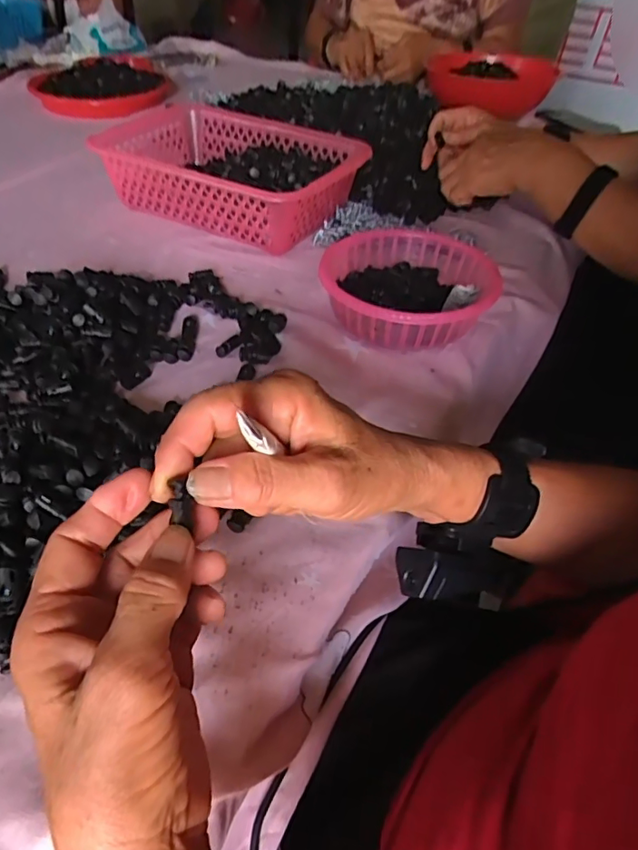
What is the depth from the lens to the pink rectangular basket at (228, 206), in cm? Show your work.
Opposite edges: (89, 138), (347, 199)
Actual span across the line of sight: about 33.4 cm
Apparent span = sqrt((347 - 89)^2 + (199 - 138)^2) = 265 px
Focal length: about 530 px
Distance = focal length * actual span / apparent span = 530 * 33.4 / 265 = 66.8 cm
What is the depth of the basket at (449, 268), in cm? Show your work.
Opposite edges: (321, 282), (503, 283)
Actual span across the line of sight: about 18.5 cm
Apparent span = sqrt((503 - 321)^2 + (283 - 282)^2) = 182 px
Distance = focal length * actual span / apparent span = 530 * 18.5 / 182 = 53.9 cm
